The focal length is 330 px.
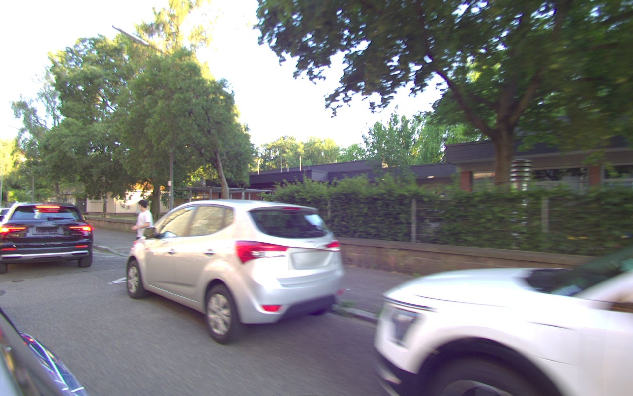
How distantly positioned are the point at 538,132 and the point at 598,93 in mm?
2205

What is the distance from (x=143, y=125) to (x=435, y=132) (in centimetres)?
3507

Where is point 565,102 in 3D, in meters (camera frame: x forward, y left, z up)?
(7.65, -5.91, 2.13)

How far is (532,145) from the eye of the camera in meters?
8.54

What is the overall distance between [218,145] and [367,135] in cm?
4160

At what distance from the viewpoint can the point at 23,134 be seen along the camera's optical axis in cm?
3377

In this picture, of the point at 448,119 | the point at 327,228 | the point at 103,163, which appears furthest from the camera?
the point at 103,163

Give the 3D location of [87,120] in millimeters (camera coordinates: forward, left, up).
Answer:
(21545, 14650, 4869)

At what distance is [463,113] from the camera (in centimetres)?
744

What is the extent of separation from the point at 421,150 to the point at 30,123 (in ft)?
140

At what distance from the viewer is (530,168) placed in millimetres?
6343

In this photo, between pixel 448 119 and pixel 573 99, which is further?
pixel 448 119

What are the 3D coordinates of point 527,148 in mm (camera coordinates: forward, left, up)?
(8421, -5532, 1204)

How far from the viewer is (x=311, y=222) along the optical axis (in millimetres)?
4721

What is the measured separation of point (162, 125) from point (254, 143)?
18.3 ft

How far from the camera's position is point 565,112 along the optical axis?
725cm

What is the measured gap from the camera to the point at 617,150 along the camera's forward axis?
10.6 metres

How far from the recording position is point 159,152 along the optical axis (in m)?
14.7

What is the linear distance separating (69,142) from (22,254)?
15023 millimetres

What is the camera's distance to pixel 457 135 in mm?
36793

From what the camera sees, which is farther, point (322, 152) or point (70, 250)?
point (322, 152)

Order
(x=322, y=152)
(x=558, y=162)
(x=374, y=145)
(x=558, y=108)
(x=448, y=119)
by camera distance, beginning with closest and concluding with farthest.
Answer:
(x=558, y=108)
(x=448, y=119)
(x=558, y=162)
(x=374, y=145)
(x=322, y=152)

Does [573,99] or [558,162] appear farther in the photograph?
[558,162]
